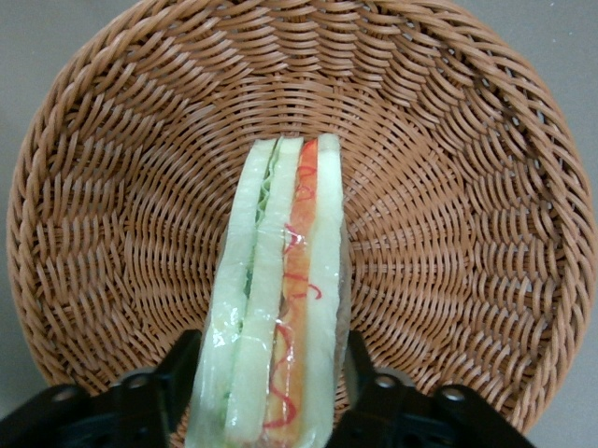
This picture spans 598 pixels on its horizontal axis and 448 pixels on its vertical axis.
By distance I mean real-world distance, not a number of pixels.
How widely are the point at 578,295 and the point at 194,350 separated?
0.18 meters

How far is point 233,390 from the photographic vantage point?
12.1 centimetres

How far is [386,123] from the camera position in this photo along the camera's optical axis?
0.663ft

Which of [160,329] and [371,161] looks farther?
[160,329]

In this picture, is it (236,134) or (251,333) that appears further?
(236,134)

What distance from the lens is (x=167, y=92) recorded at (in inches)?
7.67

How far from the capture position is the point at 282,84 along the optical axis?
201mm

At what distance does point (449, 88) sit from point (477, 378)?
6.15 inches

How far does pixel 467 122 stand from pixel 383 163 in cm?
4.7

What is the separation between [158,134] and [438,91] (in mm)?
157

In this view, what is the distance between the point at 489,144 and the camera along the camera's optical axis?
0.591 feet

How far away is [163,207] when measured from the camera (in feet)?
0.73

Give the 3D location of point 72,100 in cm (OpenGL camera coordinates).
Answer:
(-10.9, 6.1, -17.2)

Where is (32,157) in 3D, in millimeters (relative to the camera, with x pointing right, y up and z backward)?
(-134, 36, -179)

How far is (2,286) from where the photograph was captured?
0.817ft

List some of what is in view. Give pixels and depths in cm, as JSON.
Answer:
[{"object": "sandwich", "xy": [278, 309], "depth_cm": 13.5}, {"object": "basket", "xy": [448, 187], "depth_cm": 20.6}]

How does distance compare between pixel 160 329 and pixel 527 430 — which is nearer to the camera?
pixel 527 430

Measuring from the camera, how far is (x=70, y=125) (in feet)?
0.59
